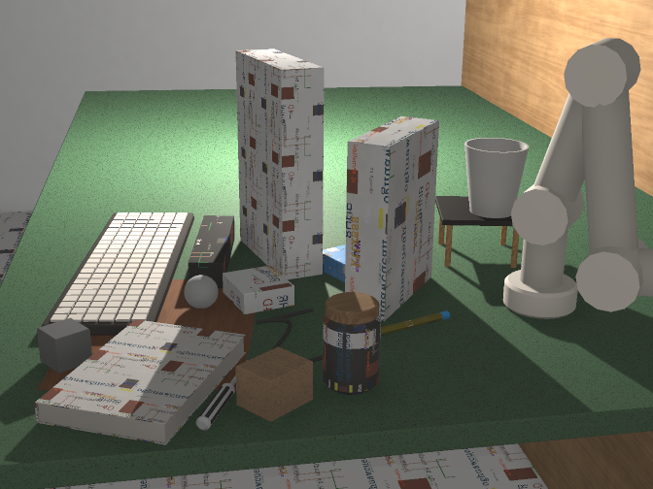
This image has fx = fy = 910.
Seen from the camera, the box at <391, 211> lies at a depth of 3.6 feet.
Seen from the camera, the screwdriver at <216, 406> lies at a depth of 3.0 feet.
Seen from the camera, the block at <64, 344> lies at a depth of 3.3 feet.
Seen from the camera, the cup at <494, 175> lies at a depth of 4.2 feet.
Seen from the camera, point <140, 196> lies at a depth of 5.4 feet.
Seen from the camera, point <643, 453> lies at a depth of 5.7 feet.
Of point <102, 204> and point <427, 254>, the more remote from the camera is point <102, 204>.
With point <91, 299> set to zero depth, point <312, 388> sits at -0.7 feet.
